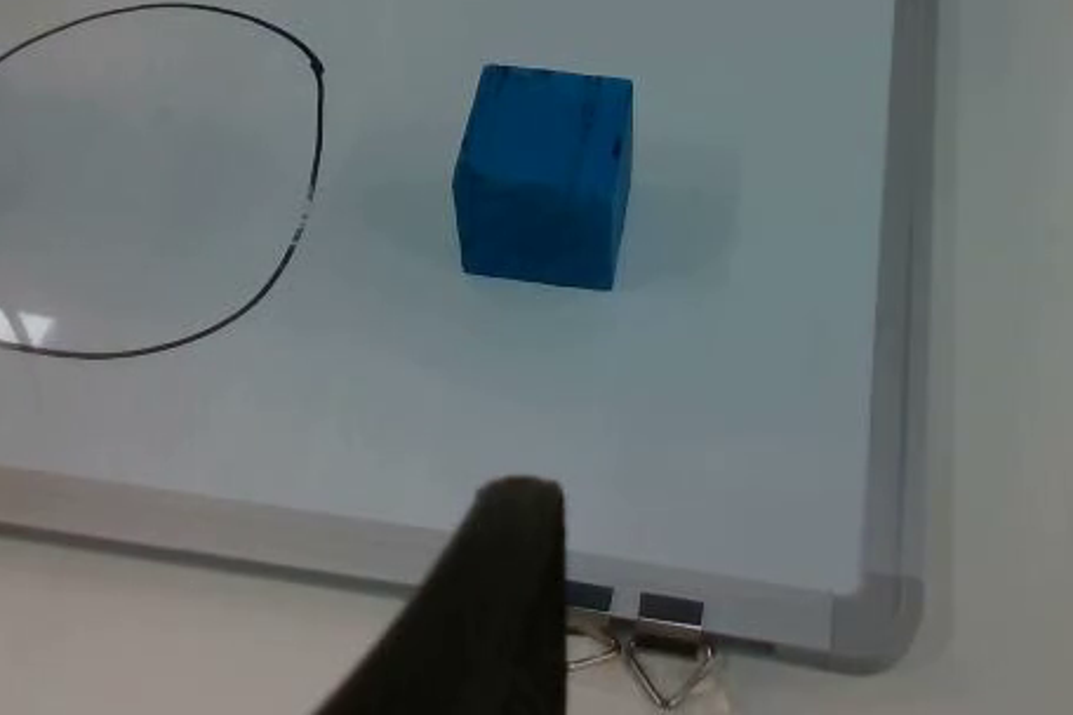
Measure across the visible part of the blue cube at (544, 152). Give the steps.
Physical size: about 6.9 cm
Endpoints: (529, 281), (554, 71)
Apparent size = sqrt((554 - 529)^2 + (281 - 71)^2) = 211 px
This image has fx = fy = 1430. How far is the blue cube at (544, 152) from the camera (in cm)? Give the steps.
Distance = focal length * physical size / apparent size = 1430 * 6.9 / 211 = 46.8 cm
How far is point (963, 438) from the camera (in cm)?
44.1
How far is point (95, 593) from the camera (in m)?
0.408
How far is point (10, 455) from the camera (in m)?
0.432
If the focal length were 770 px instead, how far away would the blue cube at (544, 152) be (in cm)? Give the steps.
Distance = focal length * physical size / apparent size = 770 * 6.9 / 211 = 25.2 cm
